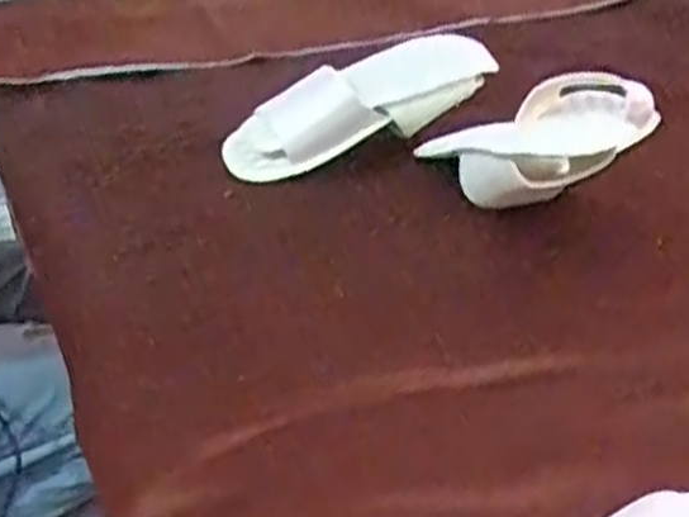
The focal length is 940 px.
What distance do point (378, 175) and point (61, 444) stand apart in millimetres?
444

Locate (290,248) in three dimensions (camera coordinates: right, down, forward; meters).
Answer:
(-0.044, -0.008, 0.773)

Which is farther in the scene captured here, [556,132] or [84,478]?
[84,478]

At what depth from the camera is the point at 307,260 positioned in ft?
2.579

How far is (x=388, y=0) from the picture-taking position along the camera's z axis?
114.1cm

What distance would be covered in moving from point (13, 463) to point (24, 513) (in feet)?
0.360

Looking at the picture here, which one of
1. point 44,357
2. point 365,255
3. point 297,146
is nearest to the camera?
point 297,146

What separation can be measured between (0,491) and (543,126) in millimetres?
640

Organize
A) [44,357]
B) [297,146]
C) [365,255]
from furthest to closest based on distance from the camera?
[44,357] > [365,255] > [297,146]

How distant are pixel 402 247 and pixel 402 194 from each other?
55 millimetres

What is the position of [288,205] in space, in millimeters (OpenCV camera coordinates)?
(-45, -42, 749)

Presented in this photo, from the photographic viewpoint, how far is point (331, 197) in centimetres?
73.3

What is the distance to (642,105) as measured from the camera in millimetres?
733

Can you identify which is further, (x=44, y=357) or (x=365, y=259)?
(x=44, y=357)

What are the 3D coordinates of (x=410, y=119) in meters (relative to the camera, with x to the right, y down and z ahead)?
(0.052, -0.108, 0.734)

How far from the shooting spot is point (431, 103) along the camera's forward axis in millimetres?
736

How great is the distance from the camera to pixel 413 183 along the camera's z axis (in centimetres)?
76.0

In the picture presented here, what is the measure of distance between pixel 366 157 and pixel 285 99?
0.077 metres

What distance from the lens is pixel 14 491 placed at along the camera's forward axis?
0.963 meters

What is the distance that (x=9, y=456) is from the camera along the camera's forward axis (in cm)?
91.3

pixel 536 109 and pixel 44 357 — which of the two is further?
pixel 44 357

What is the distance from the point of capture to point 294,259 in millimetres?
780

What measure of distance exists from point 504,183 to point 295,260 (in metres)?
0.214
